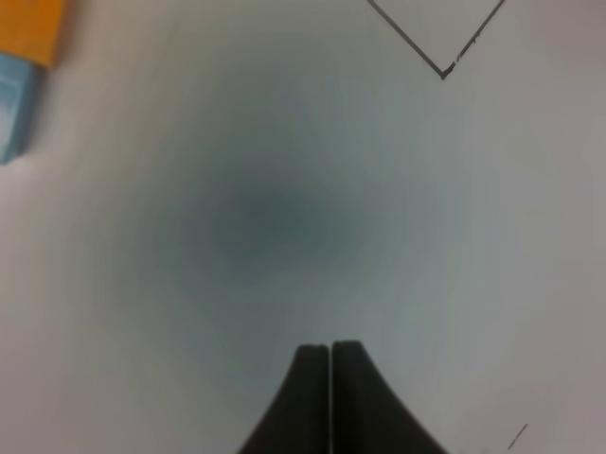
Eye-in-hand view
**Question:** What is the distance between the camera and the spot at pixel [206, 409]? Roughly is fine.
**Answer:** 28 cm, roughly.

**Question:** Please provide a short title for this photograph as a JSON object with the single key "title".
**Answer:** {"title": "Gripper Above a Pale Surface with Two Colored Blocks at the Edge"}

**Question:** Could you estimate how far the spot at pixel [22, 329] is from the camera? Roughly is fine.
**Answer:** Close to 25 cm.

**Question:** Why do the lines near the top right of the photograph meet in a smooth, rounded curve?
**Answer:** They do not; they meet at a sharp corner.

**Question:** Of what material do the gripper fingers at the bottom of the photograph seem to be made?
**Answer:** They seem to be made of a dark plastic or rubber-like material.

